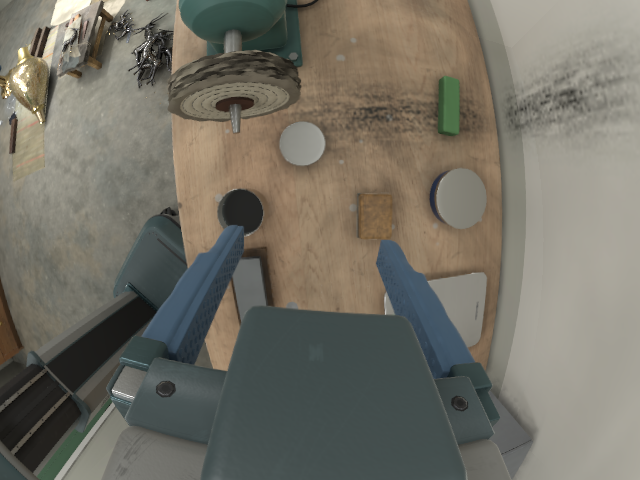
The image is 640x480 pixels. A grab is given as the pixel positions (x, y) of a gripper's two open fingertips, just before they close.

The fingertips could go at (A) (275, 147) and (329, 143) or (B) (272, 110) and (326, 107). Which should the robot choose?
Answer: A

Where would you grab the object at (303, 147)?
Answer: [[275, 145], [329, 142]]

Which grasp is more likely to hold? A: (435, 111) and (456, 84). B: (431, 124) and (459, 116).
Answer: B

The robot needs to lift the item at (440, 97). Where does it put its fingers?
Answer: [[429, 104], [462, 105]]

